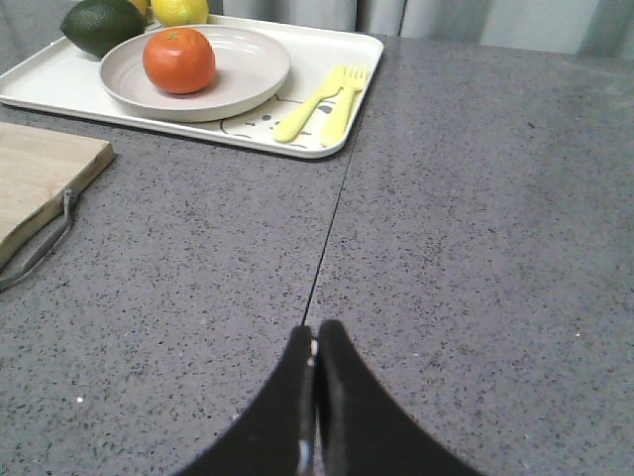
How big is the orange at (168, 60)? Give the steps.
Actual size ≈ 6.9 cm
Edges: (144, 63), (214, 57)
Apparent size = √((214 − 144)² + (63 − 57)²) = 70 px
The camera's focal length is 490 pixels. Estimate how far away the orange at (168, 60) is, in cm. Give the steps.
Distance = focal length × actual size ÷ apparent size = 490 × 6.9 ÷ 70 = 48.3 cm
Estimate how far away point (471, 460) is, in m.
0.26
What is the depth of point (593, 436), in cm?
26.7
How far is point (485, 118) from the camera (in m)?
0.51
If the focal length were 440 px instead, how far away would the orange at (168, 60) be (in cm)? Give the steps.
Distance = focal length × actual size ÷ apparent size = 440 × 6.9 ÷ 70 = 43.4 cm
